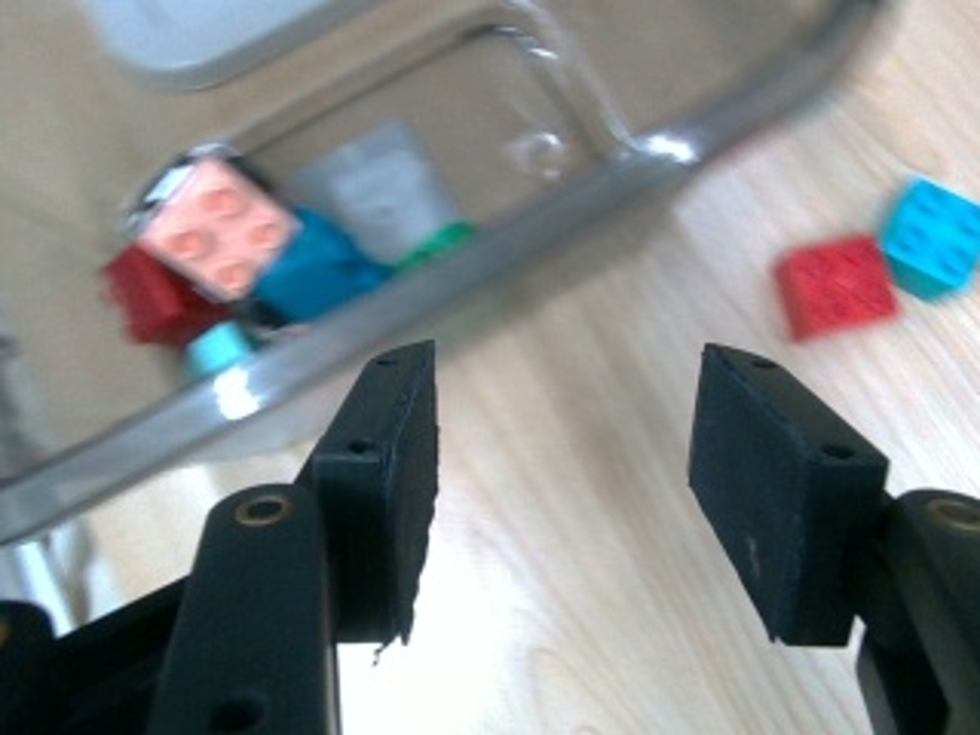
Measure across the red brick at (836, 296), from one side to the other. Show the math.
Physical size ≈ 3.2 cm
Edges: (823, 240), (845, 329)
Size in the image = √((845 - 823)² + (329 - 240)²) = 92 px
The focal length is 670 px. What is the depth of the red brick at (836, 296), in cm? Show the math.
Distance from the camera = focal length · physical size / size in the image = 670 · 3.2 / 92 = 23.3 cm
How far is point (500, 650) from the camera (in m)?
0.234
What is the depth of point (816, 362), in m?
0.245
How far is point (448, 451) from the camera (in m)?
0.246
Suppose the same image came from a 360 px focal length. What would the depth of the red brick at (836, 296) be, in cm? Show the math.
Distance from the camera = focal length · physical size / size in the image = 360 · 3.2 / 92 = 12.5 cm
